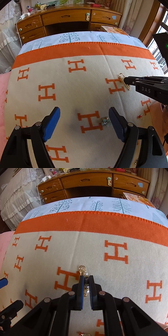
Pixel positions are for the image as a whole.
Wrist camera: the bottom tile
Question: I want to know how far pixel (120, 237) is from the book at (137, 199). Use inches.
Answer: Approximately 19.7 inches.

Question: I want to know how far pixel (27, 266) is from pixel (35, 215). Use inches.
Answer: Approximately 9.0 inches.

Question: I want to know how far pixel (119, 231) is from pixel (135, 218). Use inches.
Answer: Approximately 3.0 inches.

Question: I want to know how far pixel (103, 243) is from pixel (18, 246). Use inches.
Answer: Approximately 10.8 inches.

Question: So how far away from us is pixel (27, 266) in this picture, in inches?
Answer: Around 6.5 inches.

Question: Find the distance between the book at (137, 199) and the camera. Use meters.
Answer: It's 0.366 meters away.

